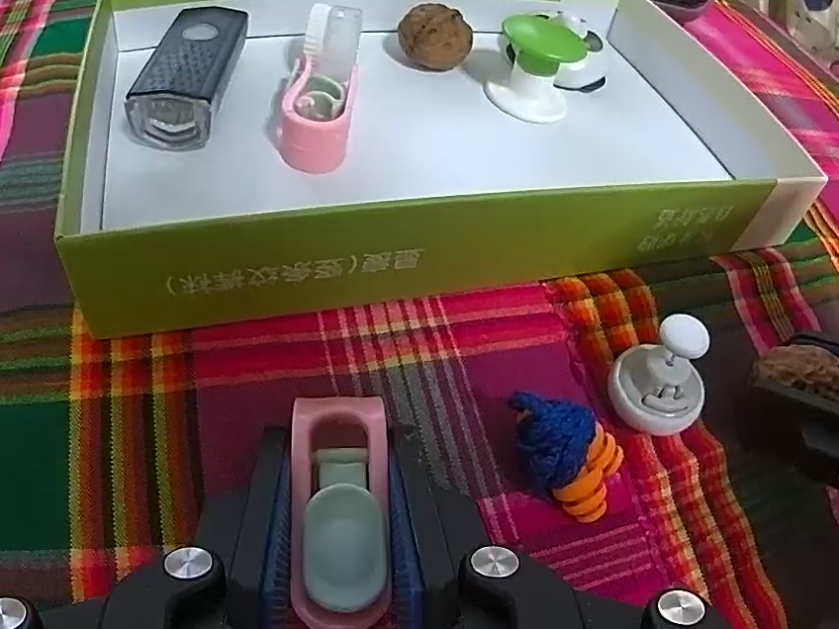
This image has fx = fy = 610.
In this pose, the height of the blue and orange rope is 1.7 cm.
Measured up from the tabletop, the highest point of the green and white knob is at 3.3 cm.
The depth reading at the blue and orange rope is 11.8 cm.
